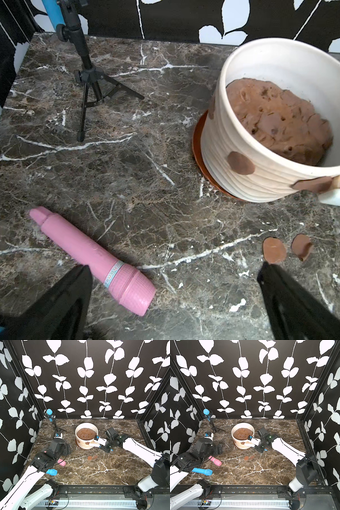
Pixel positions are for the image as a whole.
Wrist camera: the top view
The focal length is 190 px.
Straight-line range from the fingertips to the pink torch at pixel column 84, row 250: twenty-four centimetres.
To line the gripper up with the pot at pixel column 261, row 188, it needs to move twelve centimetres right.
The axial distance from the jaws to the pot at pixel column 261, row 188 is sixteen centimetres.
